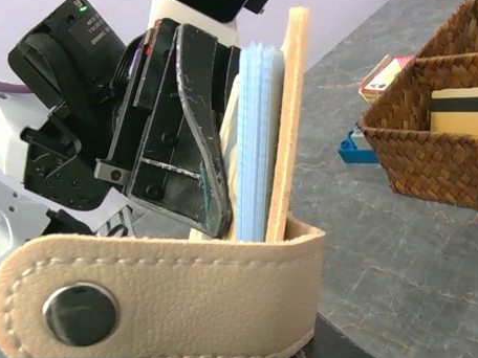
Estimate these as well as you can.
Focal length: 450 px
teleop check: sideways distance from claw to the beige cover near 217,297? -> 0.2 in to the left.
